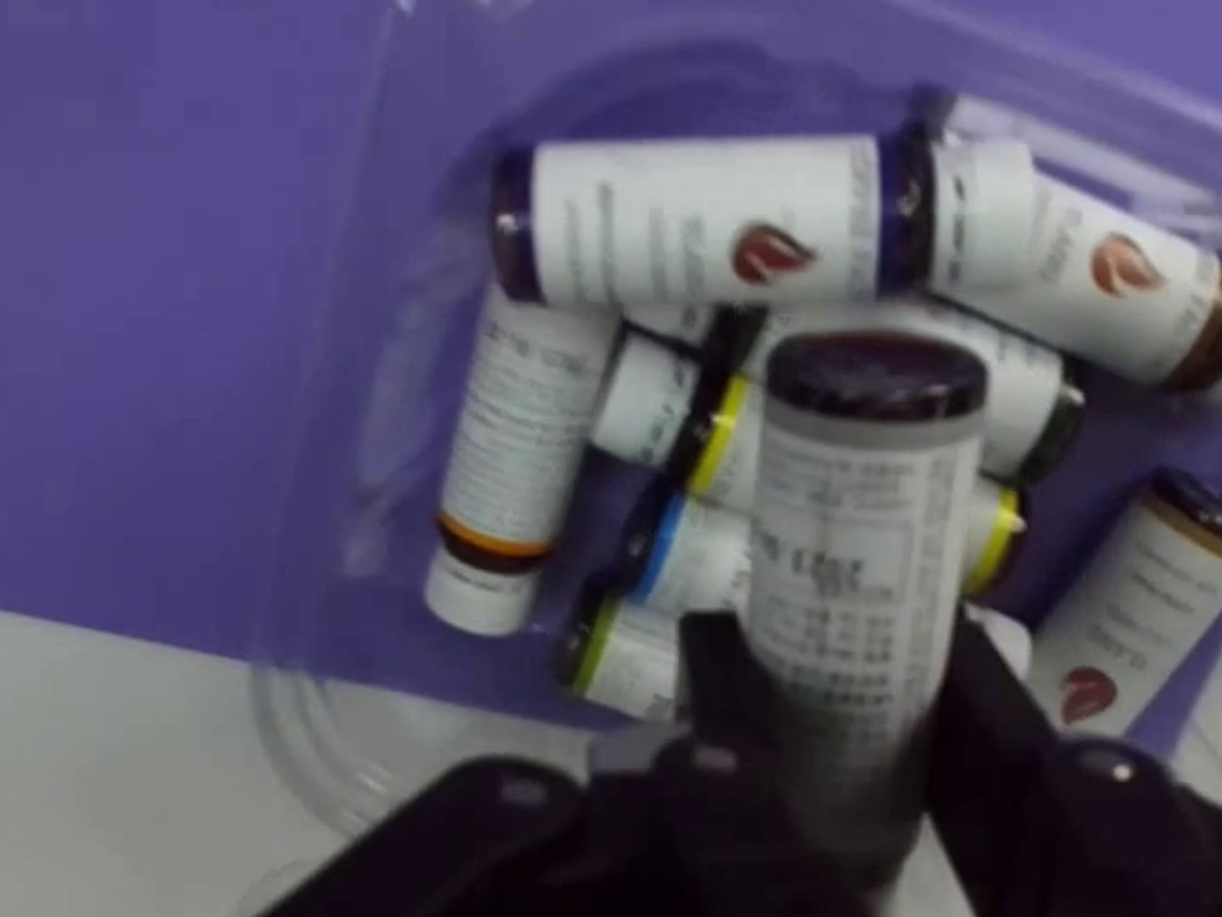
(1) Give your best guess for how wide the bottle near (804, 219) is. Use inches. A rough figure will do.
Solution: 1
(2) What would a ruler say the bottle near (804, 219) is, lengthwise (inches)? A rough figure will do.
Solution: 3
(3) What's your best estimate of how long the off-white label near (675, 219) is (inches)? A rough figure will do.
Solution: 2
